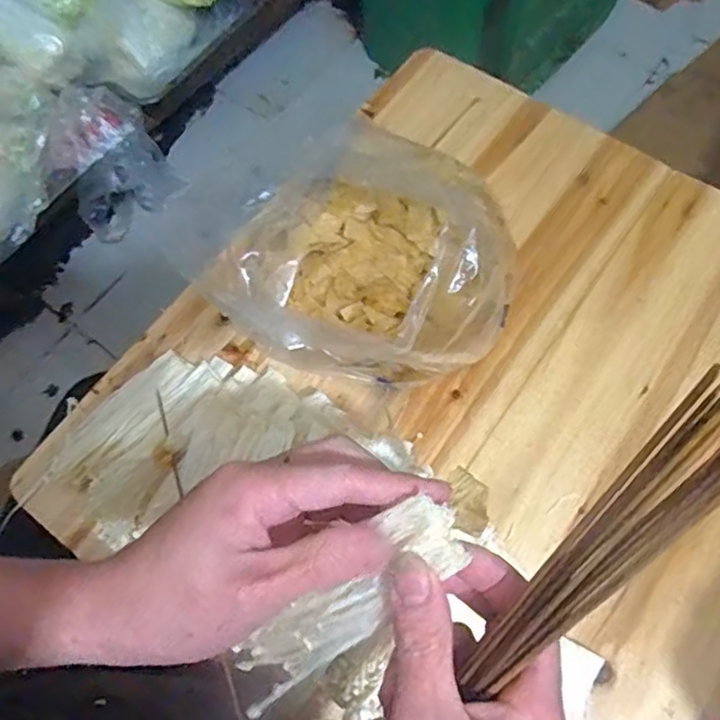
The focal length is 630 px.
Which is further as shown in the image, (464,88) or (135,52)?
(135,52)

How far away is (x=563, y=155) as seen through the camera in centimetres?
72.3

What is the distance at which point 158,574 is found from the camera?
0.868 ft

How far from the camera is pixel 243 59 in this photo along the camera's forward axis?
1.511 meters

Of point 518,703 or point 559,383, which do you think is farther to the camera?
point 559,383

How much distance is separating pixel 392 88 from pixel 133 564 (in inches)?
26.53

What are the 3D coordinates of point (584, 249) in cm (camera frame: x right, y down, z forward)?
(24.1, -11.8, 67.9)

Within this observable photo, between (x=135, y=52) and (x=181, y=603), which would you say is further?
(x=135, y=52)

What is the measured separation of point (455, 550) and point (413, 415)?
13.43 inches

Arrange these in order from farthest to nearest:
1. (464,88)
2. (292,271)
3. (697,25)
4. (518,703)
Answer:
1. (697,25)
2. (464,88)
3. (292,271)
4. (518,703)

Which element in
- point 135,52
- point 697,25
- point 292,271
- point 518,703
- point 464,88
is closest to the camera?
point 518,703

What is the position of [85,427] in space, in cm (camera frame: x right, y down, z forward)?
(-25.5, 6.3, 59.0)

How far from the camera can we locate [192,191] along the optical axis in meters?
1.632

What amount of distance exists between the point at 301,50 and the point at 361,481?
1.502 meters

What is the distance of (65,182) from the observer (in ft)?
3.553

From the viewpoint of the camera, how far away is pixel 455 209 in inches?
23.58

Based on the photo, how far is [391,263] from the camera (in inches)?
23.66

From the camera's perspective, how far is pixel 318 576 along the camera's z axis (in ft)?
0.893

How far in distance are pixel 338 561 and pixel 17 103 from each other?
115.3 centimetres

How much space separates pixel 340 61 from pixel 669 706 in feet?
4.936

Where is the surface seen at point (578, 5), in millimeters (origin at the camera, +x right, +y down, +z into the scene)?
(425, -691, 1237)

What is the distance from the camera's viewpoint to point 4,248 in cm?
103.6

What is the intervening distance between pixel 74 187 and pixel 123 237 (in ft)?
0.766
